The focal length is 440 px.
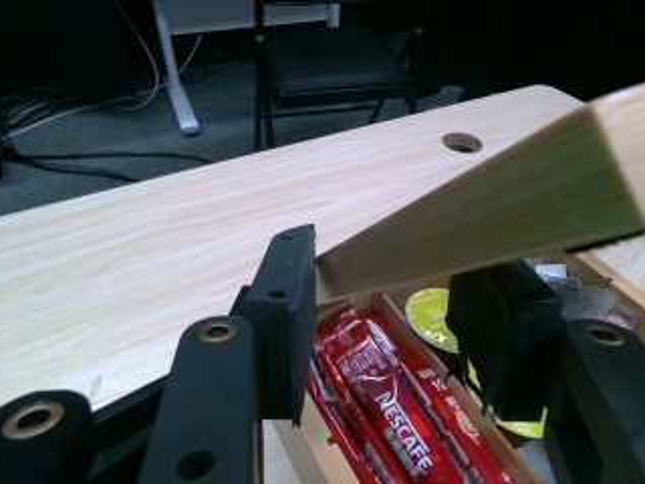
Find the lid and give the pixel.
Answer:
(549, 182)

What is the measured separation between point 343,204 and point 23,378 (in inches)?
11.44

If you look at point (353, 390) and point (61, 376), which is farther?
point (61, 376)

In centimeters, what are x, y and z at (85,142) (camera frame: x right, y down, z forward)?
(-87.9, -37.2, 167.8)

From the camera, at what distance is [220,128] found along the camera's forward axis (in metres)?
1.789

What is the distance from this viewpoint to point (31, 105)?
185.0 centimetres

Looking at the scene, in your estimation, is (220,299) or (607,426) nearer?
(607,426)

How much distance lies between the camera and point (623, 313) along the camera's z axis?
0.867 feet

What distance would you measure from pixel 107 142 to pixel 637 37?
169.7 centimetres

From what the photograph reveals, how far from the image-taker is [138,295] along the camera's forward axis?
35.4 centimetres

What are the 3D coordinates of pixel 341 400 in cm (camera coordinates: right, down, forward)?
(1.0, 8.0, 22.1)

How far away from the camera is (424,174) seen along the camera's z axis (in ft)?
1.587

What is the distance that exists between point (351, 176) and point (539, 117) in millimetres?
310

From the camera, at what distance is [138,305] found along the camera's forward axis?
0.346 m

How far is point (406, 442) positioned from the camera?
19.3 cm

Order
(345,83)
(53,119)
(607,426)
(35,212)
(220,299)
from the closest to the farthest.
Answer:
(607,426) < (220,299) < (35,212) < (345,83) < (53,119)

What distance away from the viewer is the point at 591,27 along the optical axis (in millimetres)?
1080
